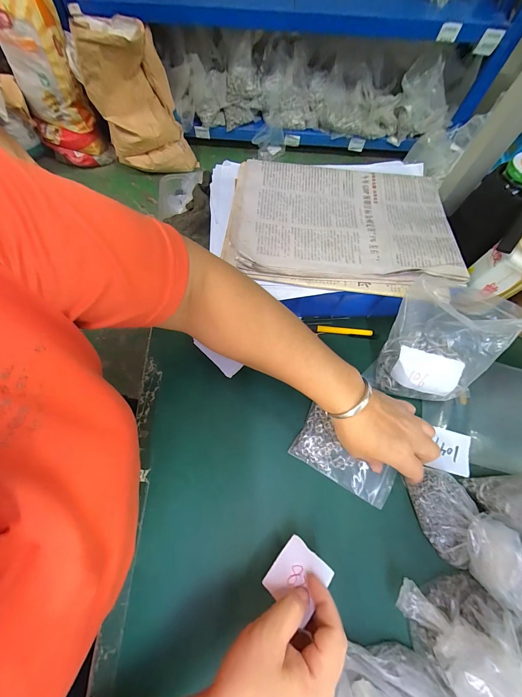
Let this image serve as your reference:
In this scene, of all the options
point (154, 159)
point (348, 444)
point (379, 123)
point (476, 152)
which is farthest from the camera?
point (154, 159)

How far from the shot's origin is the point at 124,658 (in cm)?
26.0

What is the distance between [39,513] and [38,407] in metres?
0.067

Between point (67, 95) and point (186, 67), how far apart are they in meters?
0.718

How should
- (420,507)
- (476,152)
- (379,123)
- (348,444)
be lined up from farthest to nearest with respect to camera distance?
(379,123), (476,152), (420,507), (348,444)

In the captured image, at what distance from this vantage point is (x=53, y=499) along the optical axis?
171 mm

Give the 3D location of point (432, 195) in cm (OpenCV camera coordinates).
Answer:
(23.5, -21.1, 39.5)

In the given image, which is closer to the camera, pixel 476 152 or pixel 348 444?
pixel 348 444

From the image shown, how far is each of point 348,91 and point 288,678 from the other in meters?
2.119

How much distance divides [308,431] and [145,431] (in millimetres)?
206

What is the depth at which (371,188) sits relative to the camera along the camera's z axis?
0.395 metres

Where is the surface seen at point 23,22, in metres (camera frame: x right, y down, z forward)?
(-1.165, -1.594, 1.311)

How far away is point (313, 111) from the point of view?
4.966 feet

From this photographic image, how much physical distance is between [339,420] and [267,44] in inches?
78.05

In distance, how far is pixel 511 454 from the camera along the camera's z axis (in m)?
0.367

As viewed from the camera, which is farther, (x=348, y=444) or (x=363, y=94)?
(x=363, y=94)

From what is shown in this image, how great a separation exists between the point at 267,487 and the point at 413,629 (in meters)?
0.193

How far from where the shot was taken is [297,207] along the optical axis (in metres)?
0.374

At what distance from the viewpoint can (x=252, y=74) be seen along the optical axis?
1.580 metres

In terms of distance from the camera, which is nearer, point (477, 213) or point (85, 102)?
point (477, 213)

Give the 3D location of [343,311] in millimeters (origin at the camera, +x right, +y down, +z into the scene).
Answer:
(119, -54, 413)

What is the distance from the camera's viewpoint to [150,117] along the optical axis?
1572 millimetres

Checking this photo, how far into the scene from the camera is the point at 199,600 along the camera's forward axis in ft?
0.932
